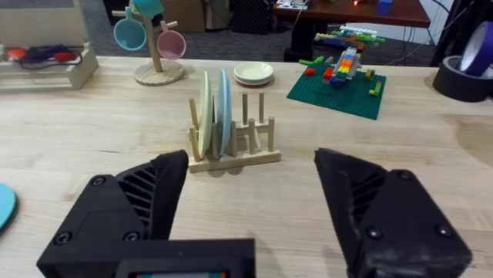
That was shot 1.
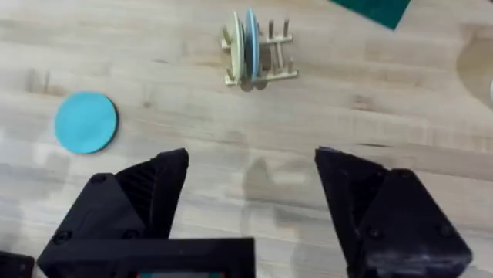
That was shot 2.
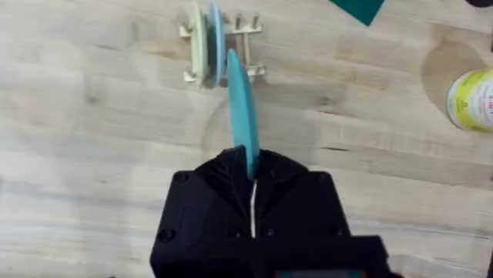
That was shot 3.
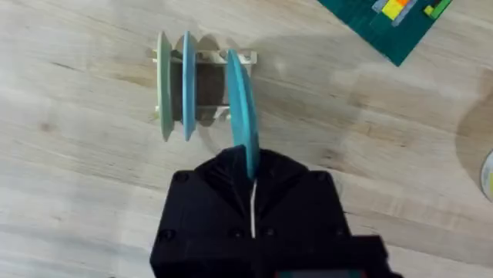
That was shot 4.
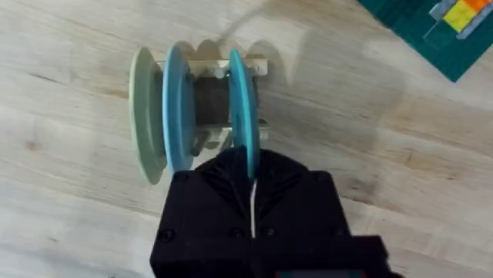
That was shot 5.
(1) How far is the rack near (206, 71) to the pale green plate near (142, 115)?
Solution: About 10.5 cm, straight-line.
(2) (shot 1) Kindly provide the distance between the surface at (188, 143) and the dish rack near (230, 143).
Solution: It's about 8.5 cm.
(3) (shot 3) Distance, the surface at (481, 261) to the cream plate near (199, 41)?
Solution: Somewhere around 64.1 cm.
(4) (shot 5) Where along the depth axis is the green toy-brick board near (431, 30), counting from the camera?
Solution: About 26.6 cm from the camera.
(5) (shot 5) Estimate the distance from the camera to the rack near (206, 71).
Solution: Maybe 27.7 cm.
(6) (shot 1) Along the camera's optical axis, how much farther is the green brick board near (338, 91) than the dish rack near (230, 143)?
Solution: Depth difference is 15.9 cm.
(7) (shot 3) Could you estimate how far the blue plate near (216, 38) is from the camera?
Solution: 35.3 cm, roughly.
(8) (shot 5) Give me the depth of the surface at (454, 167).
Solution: 30.9 cm or so.
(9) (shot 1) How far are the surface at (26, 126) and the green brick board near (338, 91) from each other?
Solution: Approximately 54.2 cm.
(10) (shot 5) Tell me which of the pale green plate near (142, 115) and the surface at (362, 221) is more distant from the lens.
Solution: That's the surface at (362, 221).
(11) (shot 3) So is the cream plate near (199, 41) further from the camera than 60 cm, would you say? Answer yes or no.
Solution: no
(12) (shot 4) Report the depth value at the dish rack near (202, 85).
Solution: That's 36.2 cm.
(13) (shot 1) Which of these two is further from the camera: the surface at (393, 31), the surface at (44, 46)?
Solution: That would be the surface at (393, 31).
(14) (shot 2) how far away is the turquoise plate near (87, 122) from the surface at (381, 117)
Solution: Roughly 52.2 cm.
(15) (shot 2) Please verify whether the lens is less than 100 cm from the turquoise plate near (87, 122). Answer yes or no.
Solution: yes
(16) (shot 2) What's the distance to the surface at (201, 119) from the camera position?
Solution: 50.4 cm.
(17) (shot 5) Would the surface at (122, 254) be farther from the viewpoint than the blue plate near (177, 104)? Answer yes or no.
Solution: yes
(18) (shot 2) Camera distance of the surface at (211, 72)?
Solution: About 51.4 cm from the camera.
